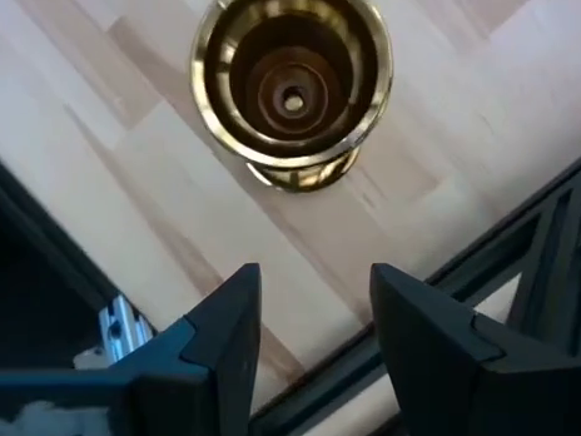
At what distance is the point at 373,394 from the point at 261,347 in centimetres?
7.6

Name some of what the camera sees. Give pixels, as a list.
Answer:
- shiny gold-brass candle stick holder [292,93]

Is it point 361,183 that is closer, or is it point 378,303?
point 378,303

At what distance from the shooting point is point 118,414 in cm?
3.4

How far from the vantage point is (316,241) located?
240mm

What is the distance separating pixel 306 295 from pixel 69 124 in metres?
0.172

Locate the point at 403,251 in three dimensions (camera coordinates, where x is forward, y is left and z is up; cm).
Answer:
(23.9, -6.6, -1.9)

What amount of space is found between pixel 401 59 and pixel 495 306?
5.89 inches

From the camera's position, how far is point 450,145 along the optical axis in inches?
8.95

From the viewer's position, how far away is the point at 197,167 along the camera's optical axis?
235mm

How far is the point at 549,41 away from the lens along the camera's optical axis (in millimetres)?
215

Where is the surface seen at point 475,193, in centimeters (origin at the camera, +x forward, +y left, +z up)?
(23.1, -10.5, 1.4)

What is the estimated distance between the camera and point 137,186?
0.784 feet

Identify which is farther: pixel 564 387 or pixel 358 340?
pixel 358 340

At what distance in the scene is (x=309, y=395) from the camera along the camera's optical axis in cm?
24.4

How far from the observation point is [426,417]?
7.7cm

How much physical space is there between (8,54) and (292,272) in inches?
8.16
